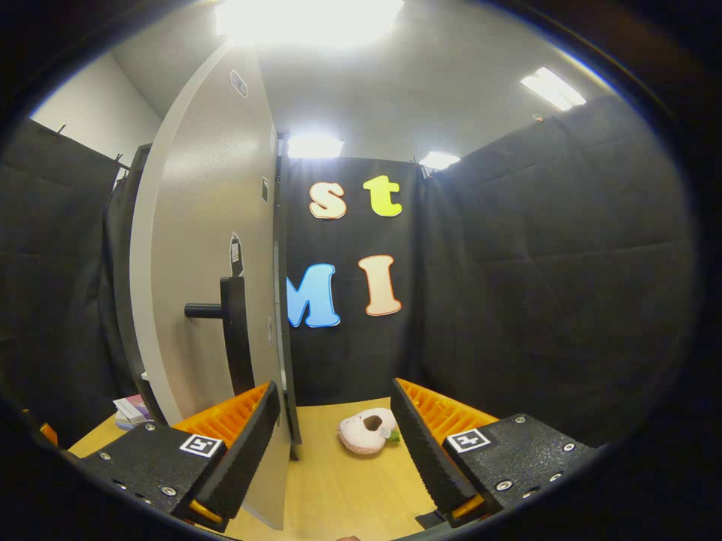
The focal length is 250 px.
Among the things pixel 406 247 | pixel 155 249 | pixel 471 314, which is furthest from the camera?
pixel 406 247

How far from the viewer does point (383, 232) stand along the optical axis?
114.7 centimetres

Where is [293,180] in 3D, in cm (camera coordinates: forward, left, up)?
(110.9, 32.8, 52.0)

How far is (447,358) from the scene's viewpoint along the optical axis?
0.92 m

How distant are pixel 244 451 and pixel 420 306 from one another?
1.08m

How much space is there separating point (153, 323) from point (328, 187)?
1.19 m

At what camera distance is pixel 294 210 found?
107.1 centimetres

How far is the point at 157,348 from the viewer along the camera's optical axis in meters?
0.08

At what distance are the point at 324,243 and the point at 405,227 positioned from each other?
41.7 centimetres

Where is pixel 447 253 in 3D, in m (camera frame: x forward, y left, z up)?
(1.025, -0.389, 0.086)

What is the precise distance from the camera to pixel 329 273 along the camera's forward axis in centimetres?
104.2

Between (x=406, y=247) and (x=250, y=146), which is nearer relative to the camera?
(x=250, y=146)

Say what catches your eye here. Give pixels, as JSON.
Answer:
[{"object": "pale ring-shaped plush toy", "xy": [368, 431]}, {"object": "door", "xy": [202, 285]}]

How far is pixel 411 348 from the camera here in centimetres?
104.3

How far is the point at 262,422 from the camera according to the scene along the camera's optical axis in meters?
0.10

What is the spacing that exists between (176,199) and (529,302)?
0.92 m

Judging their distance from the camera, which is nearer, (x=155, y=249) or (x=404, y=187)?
(x=155, y=249)

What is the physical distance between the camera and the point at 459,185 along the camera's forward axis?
3.323 feet
